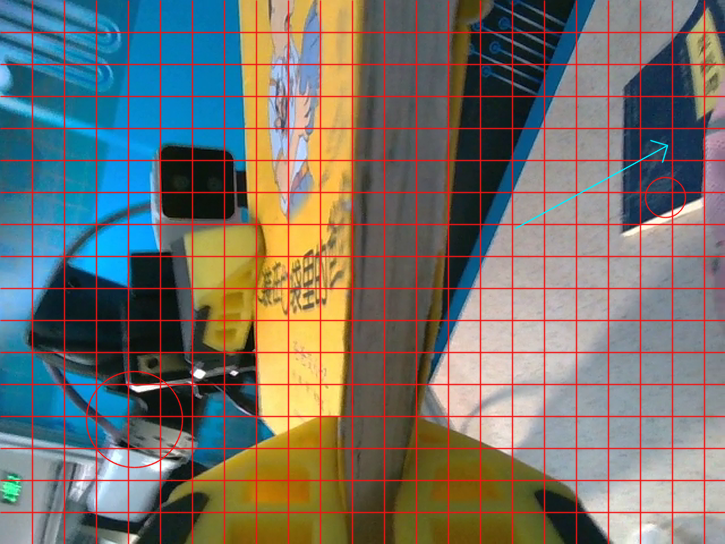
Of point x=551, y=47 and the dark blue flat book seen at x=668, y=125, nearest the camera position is the dark blue flat book seen at x=668, y=125.
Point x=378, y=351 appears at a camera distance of 2.5 inches.
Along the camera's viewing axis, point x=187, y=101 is 27.8 inches out.
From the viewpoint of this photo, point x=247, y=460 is 2.8 inches away.
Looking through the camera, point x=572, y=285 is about 19.5 inches away.
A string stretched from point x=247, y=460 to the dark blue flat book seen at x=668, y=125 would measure 19.3 inches.
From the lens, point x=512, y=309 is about 23.3 inches away.
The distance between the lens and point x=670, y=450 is 13.2 inches.
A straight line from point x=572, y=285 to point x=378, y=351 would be 19.2 inches long.
